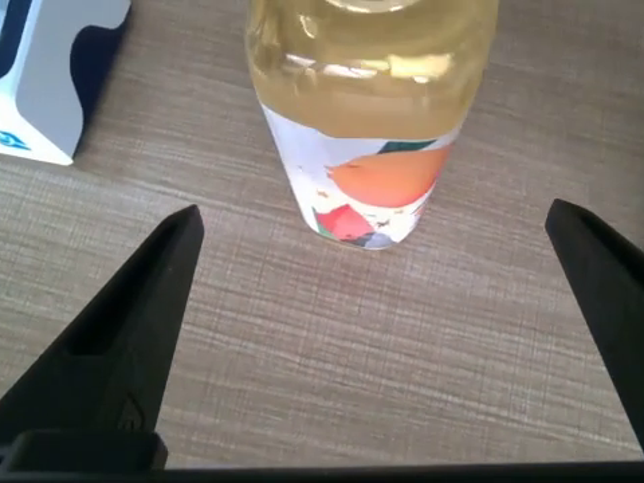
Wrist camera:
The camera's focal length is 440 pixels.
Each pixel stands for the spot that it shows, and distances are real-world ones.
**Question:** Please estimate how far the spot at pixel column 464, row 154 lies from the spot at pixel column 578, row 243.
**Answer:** about 14.6 centimetres

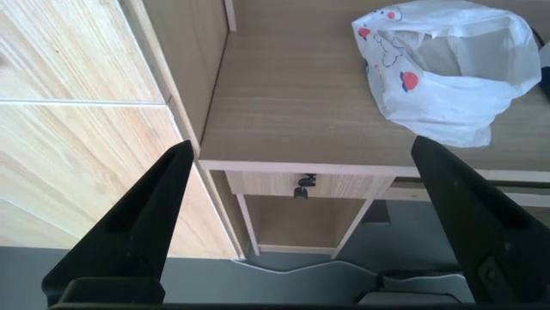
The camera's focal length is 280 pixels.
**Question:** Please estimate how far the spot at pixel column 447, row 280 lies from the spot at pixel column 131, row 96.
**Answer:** about 111.5 centimetres

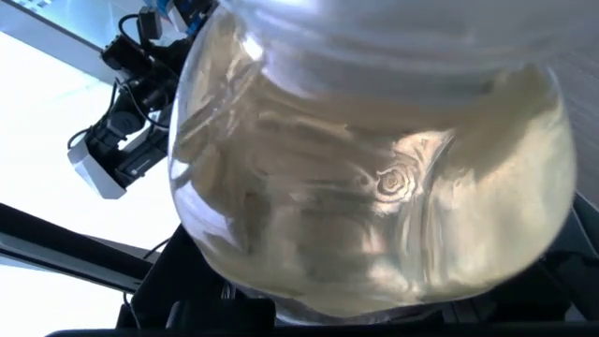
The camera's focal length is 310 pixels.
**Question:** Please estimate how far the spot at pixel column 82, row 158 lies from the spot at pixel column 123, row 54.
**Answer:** about 21.2 centimetres

